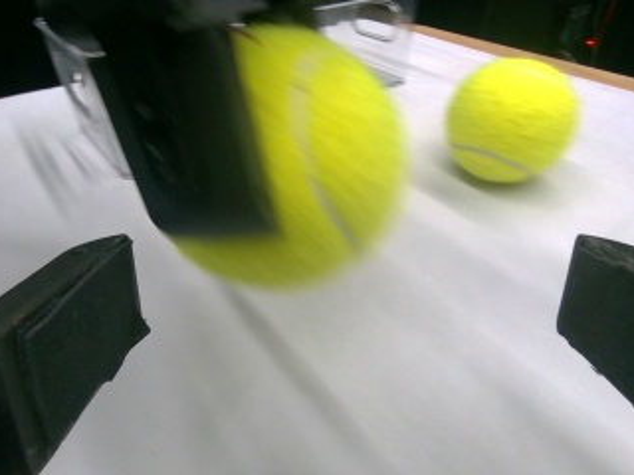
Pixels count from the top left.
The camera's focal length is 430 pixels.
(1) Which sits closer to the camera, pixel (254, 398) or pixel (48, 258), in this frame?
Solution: pixel (254, 398)
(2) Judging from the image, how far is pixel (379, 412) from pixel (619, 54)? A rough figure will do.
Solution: Around 183 centimeters, point to point.
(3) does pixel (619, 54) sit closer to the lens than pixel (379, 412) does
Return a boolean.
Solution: False
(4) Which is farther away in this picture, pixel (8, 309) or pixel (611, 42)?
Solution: Looks like pixel (611, 42).
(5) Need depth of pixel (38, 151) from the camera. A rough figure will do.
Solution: About 28 centimeters.
